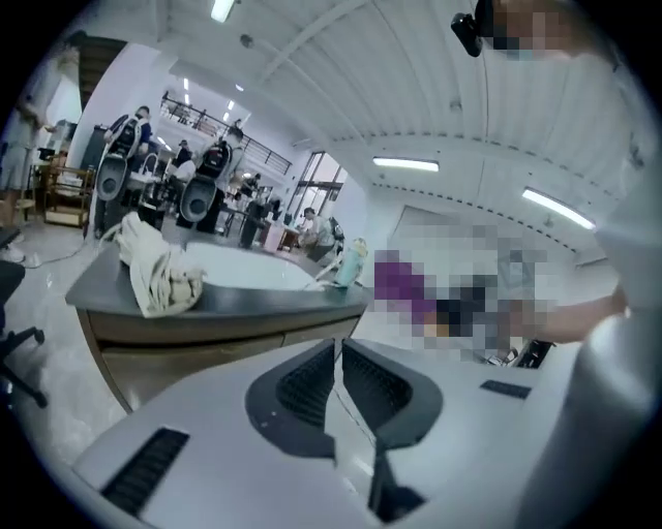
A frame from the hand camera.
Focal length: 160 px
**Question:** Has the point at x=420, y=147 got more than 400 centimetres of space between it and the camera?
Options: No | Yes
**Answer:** No

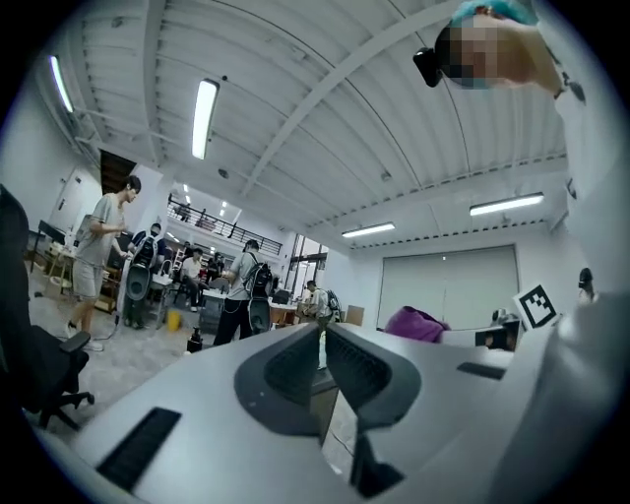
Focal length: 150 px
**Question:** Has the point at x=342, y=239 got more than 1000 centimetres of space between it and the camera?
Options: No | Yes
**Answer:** No

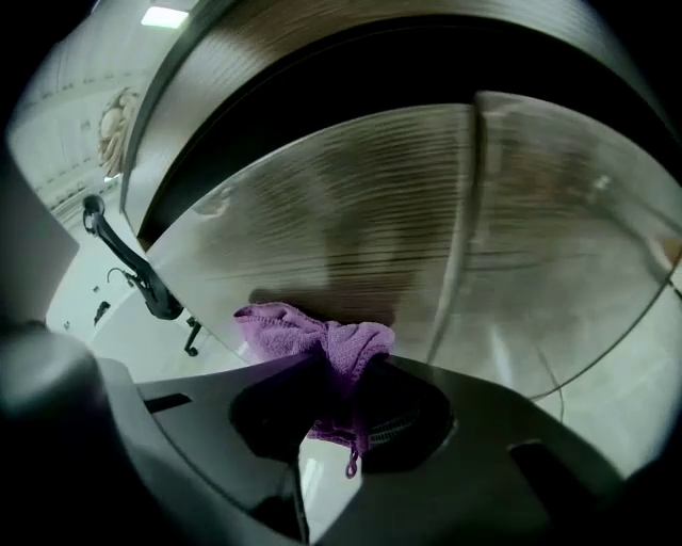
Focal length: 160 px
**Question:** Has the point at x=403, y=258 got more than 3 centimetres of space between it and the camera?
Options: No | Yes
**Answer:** Yes

